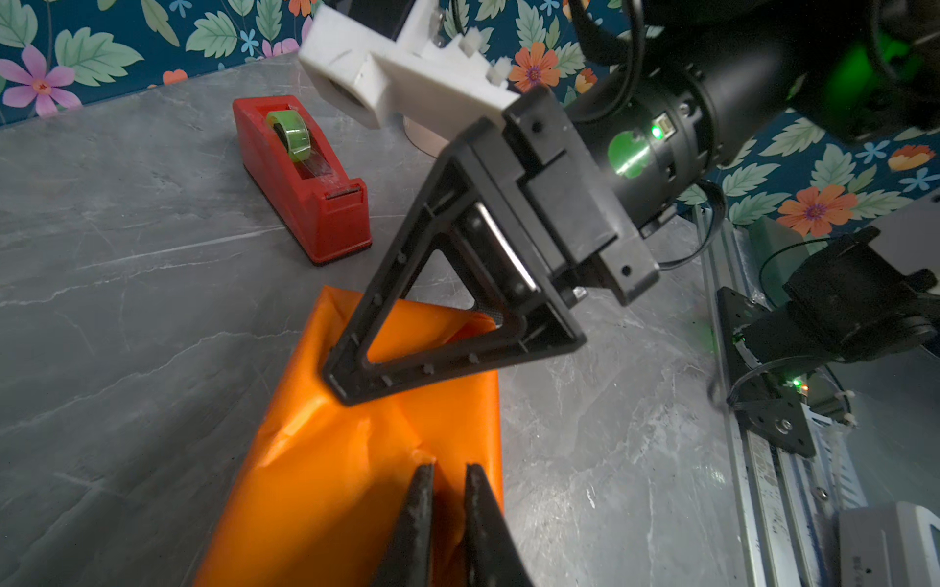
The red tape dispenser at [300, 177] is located 11 in from the end effector's fingertips.
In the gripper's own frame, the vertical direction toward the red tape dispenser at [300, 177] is up.
